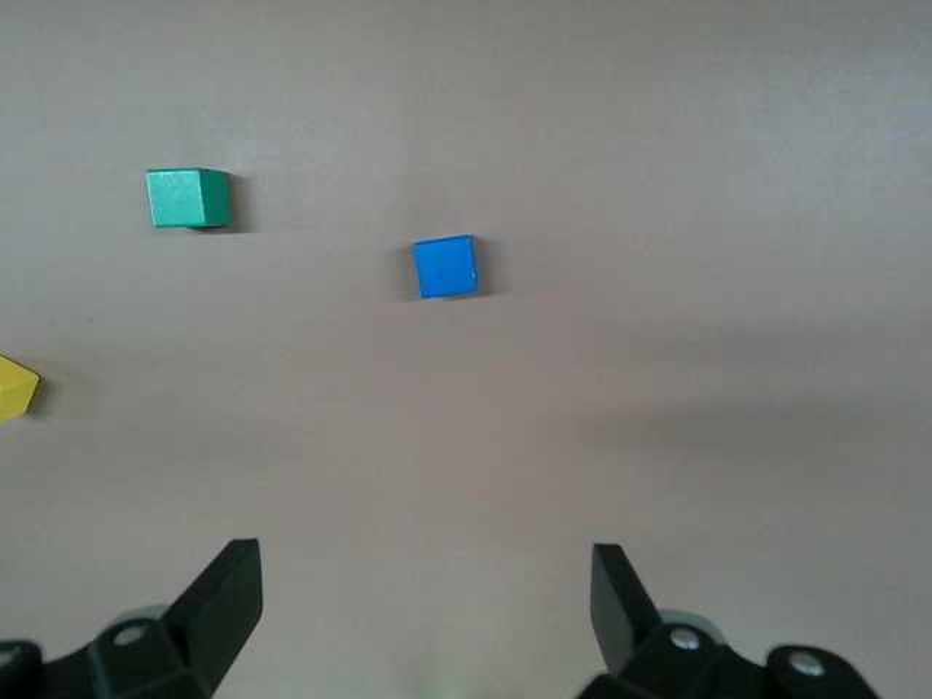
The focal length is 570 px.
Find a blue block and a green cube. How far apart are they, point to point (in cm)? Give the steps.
Blue block: pixel (444, 261), depth ≈ 50.2 cm
Green cube: pixel (190, 197), depth ≈ 49.0 cm
Difference across the image ≈ 22.9 cm
Depth difference = 50.2 - 49.0 = 1.2 cm
Total distance = √(difference across the image² + depth difference²) = √(22.9² + 1.2²) = 22.9 cm
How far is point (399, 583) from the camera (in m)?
0.628
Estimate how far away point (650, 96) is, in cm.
50.2
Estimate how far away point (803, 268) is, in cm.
52.9
